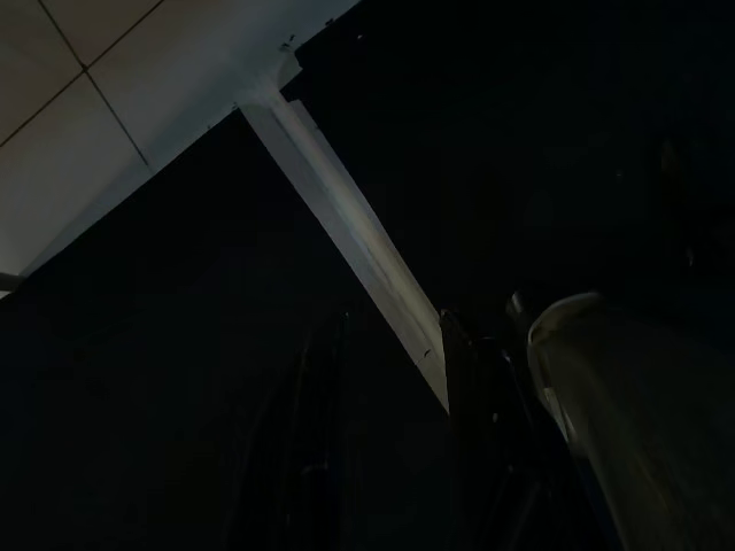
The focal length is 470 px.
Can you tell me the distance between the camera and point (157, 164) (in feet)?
2.181

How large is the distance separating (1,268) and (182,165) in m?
0.349

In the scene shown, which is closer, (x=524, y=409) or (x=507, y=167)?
(x=524, y=409)

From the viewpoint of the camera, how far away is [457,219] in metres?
0.604

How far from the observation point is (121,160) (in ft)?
2.219

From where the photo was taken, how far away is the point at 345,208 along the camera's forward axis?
0.623 metres

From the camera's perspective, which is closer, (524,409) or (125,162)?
(524,409)

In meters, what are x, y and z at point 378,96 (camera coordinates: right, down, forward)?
(0.009, -0.227, 0.601)

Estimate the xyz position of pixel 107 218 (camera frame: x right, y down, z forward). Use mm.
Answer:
(-389, -80, 685)

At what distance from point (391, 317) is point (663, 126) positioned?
0.406m

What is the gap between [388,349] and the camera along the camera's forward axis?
634 mm

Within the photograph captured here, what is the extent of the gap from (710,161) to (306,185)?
1.628 feet

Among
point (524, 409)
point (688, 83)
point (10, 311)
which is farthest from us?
point (10, 311)

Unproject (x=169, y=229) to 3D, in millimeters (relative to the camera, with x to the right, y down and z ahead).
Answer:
(-289, -63, 666)

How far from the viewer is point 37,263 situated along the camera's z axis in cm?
71.1

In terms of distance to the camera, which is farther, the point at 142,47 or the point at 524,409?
the point at 142,47

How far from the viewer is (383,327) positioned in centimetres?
63.3

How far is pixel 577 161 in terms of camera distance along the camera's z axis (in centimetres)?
57.4

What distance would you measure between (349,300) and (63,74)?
54.2 centimetres

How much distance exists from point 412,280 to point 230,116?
1.096 ft

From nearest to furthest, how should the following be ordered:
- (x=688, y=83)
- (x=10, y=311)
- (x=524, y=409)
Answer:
(x=524, y=409) → (x=688, y=83) → (x=10, y=311)

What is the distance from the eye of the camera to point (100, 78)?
0.678 meters

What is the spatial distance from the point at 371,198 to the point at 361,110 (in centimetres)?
11.3
